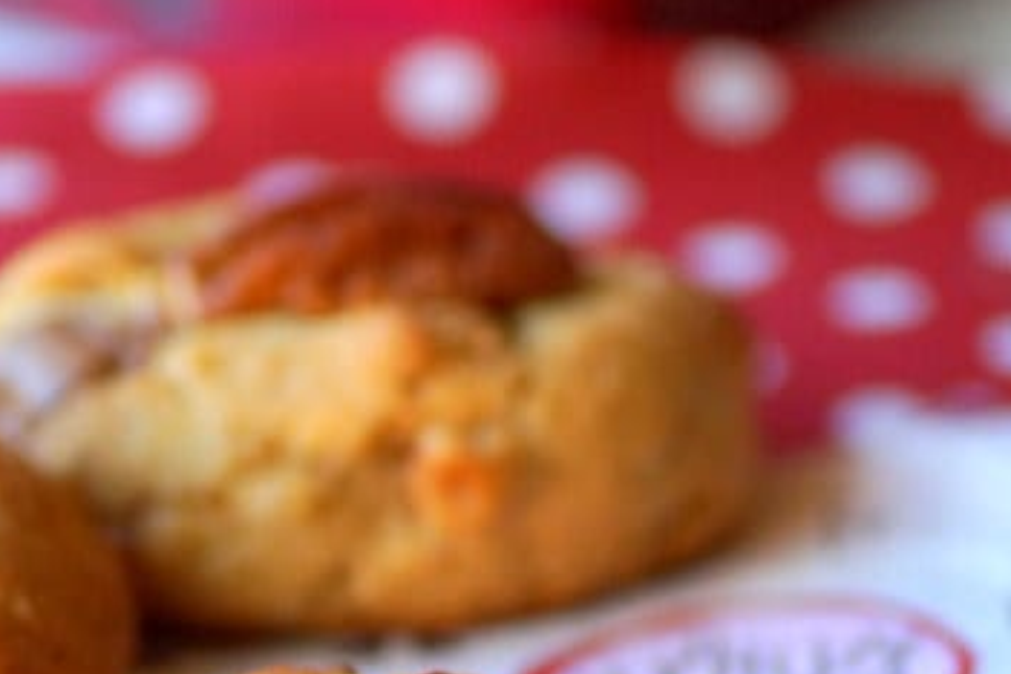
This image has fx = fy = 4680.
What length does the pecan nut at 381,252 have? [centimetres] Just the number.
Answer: 3.1
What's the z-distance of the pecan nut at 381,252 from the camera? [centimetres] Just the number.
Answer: 38.6
